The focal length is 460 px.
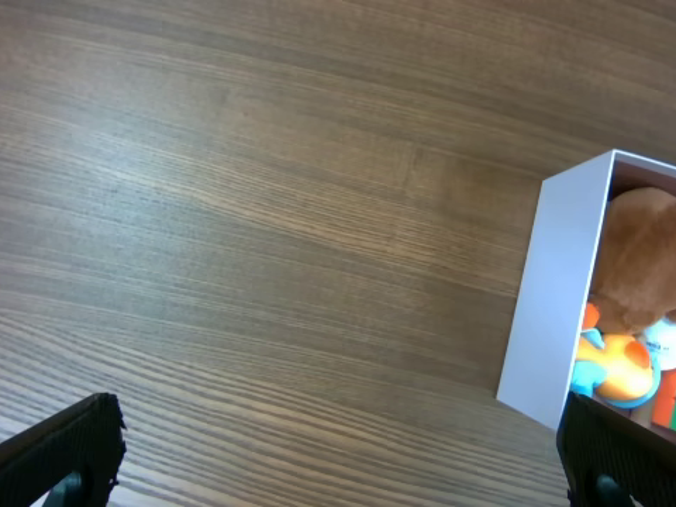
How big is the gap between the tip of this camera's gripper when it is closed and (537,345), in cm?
28.1

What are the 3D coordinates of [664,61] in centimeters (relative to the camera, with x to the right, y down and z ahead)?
(30.2, -17.8, 41.5)

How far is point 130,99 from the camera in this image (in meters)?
0.374

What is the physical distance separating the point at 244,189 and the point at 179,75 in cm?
11.0

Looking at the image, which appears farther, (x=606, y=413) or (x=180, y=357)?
(x=180, y=357)

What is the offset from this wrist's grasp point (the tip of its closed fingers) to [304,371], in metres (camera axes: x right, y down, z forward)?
(-0.027, 0.060, 0.271)

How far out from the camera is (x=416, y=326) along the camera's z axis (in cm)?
37.6

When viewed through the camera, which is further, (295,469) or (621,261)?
(295,469)

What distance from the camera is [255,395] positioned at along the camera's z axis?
36.1 centimetres

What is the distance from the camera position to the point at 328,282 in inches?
14.72

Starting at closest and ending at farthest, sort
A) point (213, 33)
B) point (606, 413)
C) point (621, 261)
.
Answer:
point (606, 413) < point (621, 261) < point (213, 33)

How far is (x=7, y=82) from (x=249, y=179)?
20.9 cm

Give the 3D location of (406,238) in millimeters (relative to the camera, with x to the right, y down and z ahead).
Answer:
(57, -12, 382)

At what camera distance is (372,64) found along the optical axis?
39.3cm

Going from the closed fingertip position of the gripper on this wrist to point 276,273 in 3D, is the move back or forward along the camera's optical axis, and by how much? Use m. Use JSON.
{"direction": "forward", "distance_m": 0.276}

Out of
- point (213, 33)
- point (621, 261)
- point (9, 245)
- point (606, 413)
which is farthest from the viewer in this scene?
point (213, 33)

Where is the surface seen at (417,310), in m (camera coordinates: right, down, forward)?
(0.066, 0.047, 0.378)

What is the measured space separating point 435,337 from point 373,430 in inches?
3.55

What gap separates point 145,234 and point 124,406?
134 millimetres

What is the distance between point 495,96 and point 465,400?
0.862 feet

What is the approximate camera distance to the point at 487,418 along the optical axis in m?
0.374

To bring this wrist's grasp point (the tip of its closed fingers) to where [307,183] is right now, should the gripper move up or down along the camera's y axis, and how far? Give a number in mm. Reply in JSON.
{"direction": "up", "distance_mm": 92}

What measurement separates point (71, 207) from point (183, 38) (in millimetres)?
167

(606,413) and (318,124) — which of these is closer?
(606,413)

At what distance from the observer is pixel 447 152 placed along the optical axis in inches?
15.41

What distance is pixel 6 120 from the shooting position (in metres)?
0.365

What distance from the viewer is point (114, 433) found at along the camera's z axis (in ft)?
0.308
